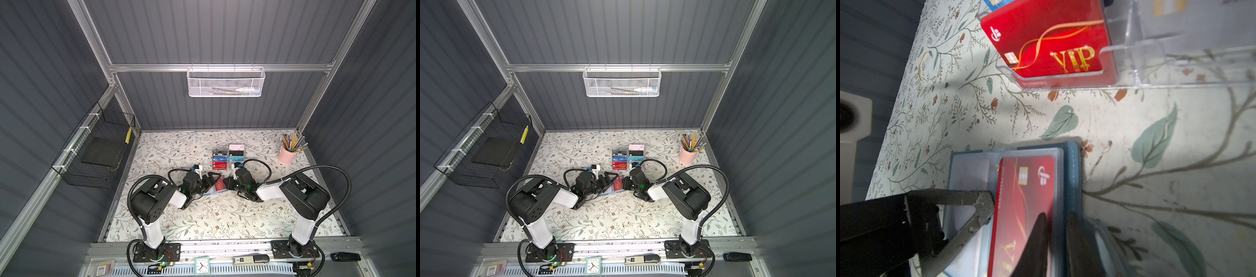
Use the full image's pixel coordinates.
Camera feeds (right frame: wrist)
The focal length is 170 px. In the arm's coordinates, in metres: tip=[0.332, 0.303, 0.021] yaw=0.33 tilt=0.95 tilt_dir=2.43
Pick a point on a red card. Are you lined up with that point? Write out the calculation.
Red card: at (1026, 187)
Where the gripper would land, going straight down: (1057, 223)
Error right in the image ≈ -0.024 m
Error up in the image ≈ 0.018 m
Image right, in the arm's axes = (cos(yaw), sin(yaw)) = (cos(0.33), sin(0.33)) = (0.946, 0.324)
Image up, in the arm's axes = (-sin(yaw), cos(yaw)) = (-0.324, 0.946)
Move = error right × image right + error up × image up = -0.024 × (0.946, 0.324) + 0.018 × (-0.324, 0.946) = (-0.029, 0.009) m
Goal = tip + move = (0.332, 0.303) + (-0.029, 0.009) = (0.303, 0.312) m
Distance to move = √((-0.029)² + 0.009²) = 0.030 m
Lined up (within 0.02 m)? 0.030 ≥ 0.02, so no
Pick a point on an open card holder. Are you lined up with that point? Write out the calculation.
Open card holder: at (1073, 166)
Where the gripper would land, going straight down: (1057, 223)
Error right in the image ≈ 0.007 m
Error up in the image ≈ 0.028 m
Image right, in the arm's axes = (cos(yaw), sin(yaw)) = (cos(0.33), sin(0.33)) = (0.946, 0.324)
Image up, in the arm's axes = (-sin(yaw), cos(yaw)) = (-0.324, 0.946)
Move = error right × image right + error up × image up = 0.007 × (0.946, 0.324) + 0.028 × (-0.324, 0.946) = (-0.002, 0.029) m
Goal = tip + move = (0.332, 0.303) + (-0.002, 0.029) = (0.330, 0.332) m
Distance to move = √((-0.002)² + 0.029²) = 0.029 m
Lined up (within 0.02 m)? 0.029 ≥ 0.02, so no
